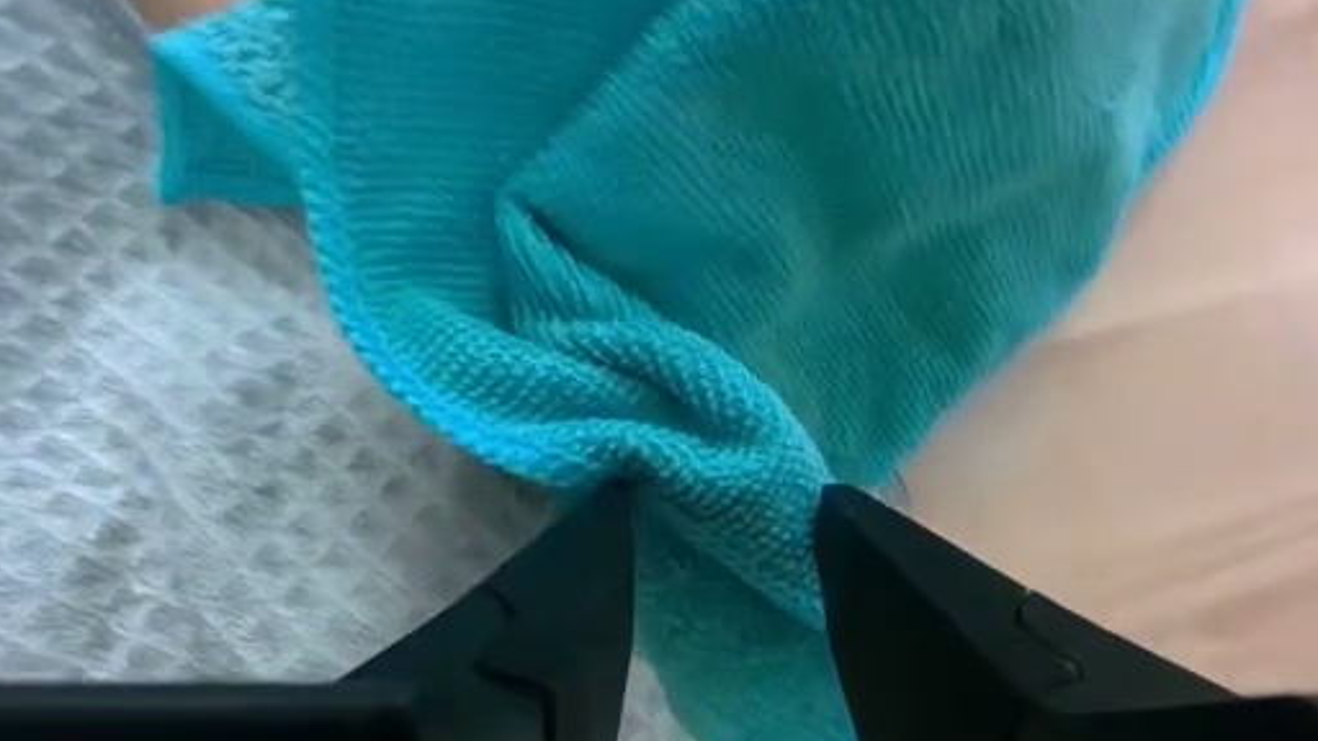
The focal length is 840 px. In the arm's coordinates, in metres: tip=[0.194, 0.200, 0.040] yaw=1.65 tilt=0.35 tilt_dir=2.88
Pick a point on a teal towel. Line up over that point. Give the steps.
Teal towel: pixel (698, 456)
Spot straight below the gripper: (741, 526)
Offset right in the picture ≈ -0.005 m
Offset up in the picture ≈ 0.009 m
Picture right, in the arm's axes = (cos(yaw), sin(yaw)) = (cos(1.65), sin(1.65)) = (-0.079, 0.997)
Picture up, in the arm's axes = (-sin(yaw), cos(yaw)) = (-0.997, -0.079)
Move = offset right × picture right + offset up × picture up = -0.005 × (-0.079, 0.997) + 0.009 × (-0.997, -0.079) = (-0.009, -0.006) m
Goal = tip + move = (0.194, 0.200) + (-0.009, -0.006) = (0.185, 0.194) m
Length of the move = √((-0.009)² + (-0.006)²) = 0.011 m
Lined up to begin with (within 0.02 m)? 0.011 < 0.02, so yes
